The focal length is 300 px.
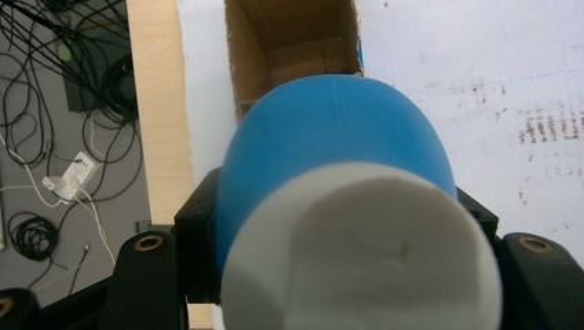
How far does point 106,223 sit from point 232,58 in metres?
1.260

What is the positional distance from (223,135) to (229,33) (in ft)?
0.649

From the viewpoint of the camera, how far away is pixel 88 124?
1203mm

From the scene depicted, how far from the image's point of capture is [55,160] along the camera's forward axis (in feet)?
4.057

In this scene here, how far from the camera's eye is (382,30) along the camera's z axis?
369mm

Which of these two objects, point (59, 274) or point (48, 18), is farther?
point (59, 274)

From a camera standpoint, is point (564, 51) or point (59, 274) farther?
point (59, 274)

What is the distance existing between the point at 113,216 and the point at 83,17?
0.795m

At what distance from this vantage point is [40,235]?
1264mm

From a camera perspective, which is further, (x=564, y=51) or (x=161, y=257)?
(x=564, y=51)

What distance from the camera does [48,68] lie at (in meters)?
1.223

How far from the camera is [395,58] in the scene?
368mm

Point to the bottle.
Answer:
[331,145]

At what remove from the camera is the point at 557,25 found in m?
0.340

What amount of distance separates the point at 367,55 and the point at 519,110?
0.624ft

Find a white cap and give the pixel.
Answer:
[358, 255]

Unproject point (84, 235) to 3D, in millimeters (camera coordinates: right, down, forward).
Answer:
(-866, 294, 1237)

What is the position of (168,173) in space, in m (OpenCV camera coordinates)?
(-0.183, 0.013, 0.441)

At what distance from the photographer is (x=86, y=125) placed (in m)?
1.206
